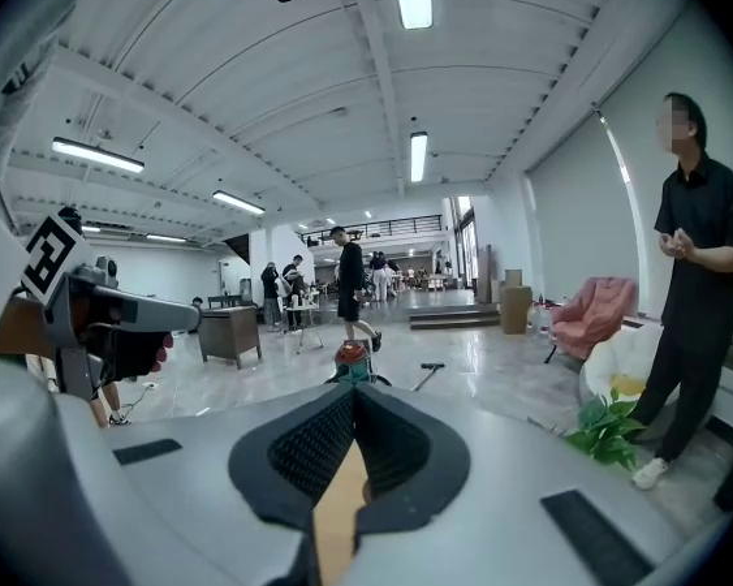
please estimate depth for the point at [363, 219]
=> Roughly 5.266 m from the viewpoint.
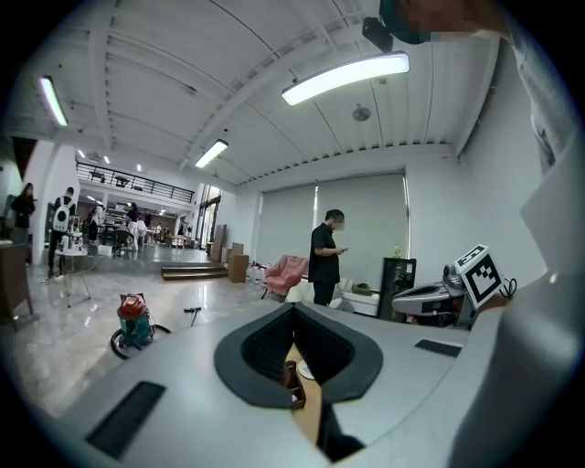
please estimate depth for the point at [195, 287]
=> Roughly 2.451 m from the viewpoint.
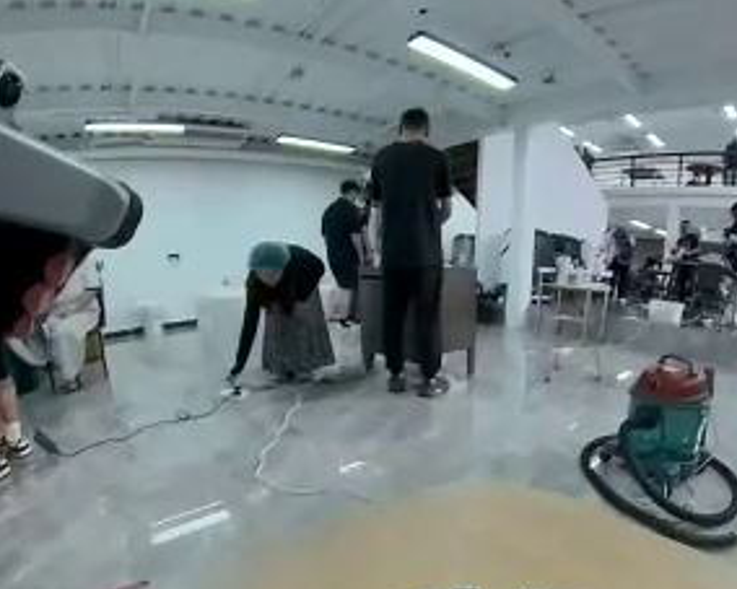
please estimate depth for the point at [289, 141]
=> Roughly 5.698 m from the viewpoint.
